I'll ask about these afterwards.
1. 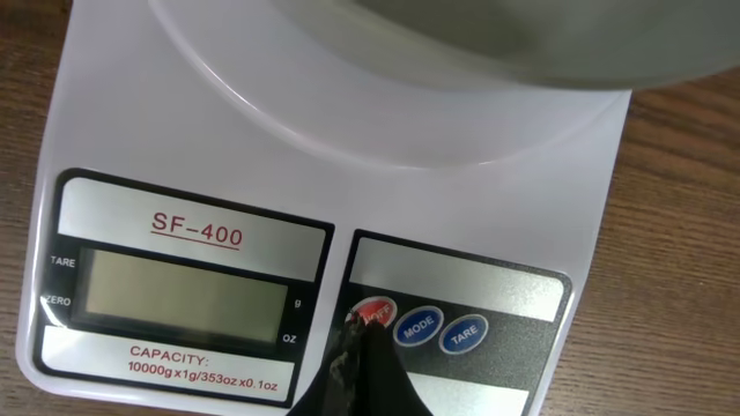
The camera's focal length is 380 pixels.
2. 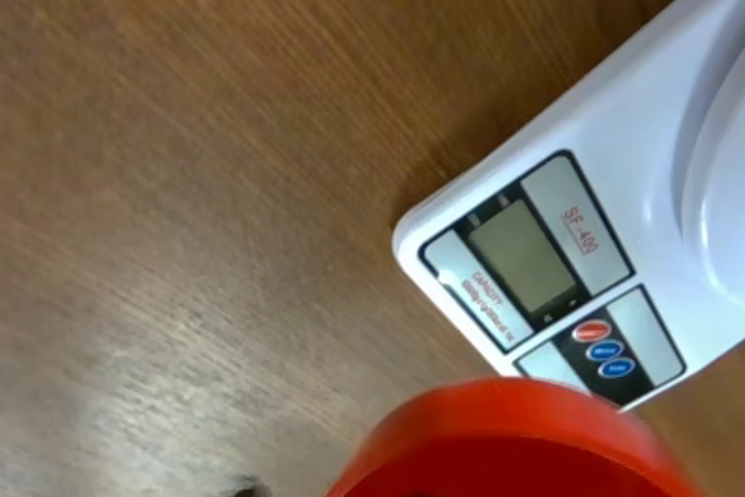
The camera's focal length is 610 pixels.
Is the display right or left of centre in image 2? right
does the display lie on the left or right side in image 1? left
